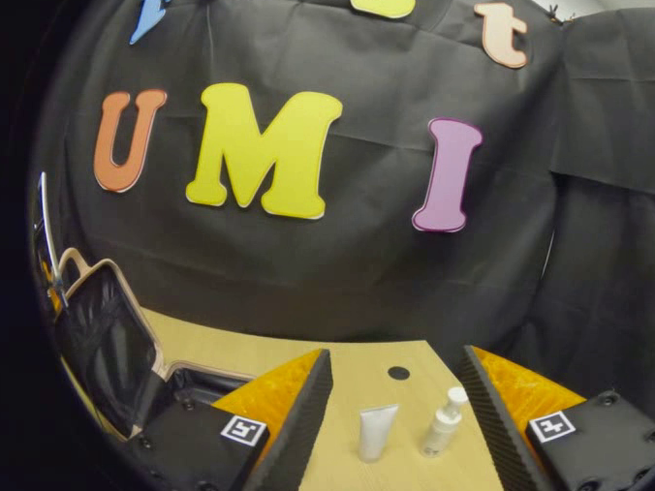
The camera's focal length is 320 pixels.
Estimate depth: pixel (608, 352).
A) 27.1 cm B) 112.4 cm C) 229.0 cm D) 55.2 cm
D)
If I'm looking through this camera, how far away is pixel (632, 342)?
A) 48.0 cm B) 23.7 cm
A)
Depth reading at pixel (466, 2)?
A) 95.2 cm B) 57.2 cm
B)
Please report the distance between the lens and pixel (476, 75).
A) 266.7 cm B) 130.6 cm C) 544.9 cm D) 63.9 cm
D)
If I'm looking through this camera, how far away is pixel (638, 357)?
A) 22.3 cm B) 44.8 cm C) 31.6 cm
B)
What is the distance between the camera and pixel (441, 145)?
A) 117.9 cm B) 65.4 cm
B)
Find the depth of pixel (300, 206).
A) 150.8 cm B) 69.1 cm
B)
